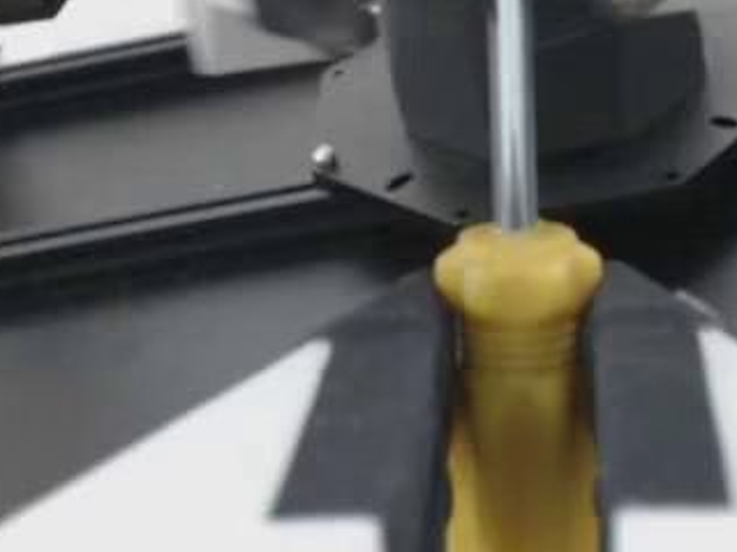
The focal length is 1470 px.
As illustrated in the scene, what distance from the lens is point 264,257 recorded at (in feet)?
2.003

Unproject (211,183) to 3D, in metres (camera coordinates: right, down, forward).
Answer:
(-0.071, -0.042, 0.676)

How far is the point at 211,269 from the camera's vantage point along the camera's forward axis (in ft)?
2.012

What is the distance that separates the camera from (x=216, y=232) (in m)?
0.623

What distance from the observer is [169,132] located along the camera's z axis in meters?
0.730

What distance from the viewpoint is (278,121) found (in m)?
0.714

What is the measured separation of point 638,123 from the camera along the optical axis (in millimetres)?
578

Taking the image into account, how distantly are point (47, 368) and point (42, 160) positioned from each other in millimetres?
184

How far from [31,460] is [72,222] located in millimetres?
144

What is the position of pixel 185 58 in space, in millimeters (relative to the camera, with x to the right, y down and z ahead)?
(-94, -113, 779)

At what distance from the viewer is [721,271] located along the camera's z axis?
53.1 cm

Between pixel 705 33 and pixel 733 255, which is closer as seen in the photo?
pixel 733 255

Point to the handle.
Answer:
(520, 504)

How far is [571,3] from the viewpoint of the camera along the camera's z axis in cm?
54.5

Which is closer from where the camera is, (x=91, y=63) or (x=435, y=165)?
(x=435, y=165)

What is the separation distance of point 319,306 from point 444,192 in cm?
6.6

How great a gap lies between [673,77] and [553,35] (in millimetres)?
61
